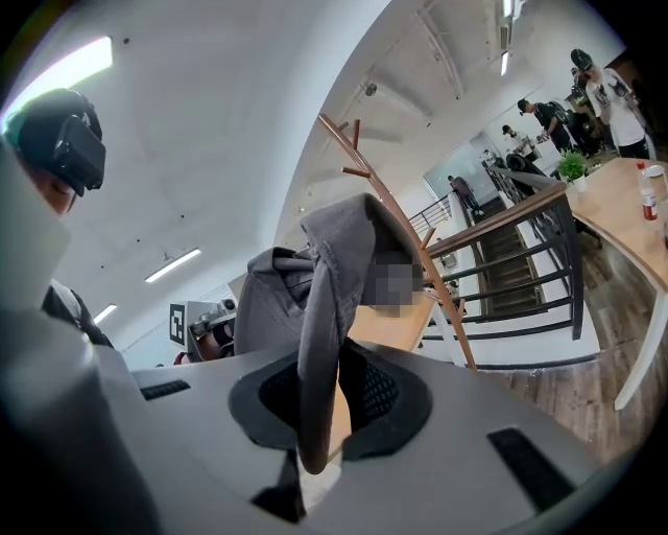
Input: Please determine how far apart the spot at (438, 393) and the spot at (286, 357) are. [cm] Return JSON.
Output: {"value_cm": 7.4}
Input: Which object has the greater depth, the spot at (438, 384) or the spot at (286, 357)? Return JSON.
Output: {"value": "spot at (286, 357)"}
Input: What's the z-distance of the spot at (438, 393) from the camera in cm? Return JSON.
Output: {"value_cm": 4.7}
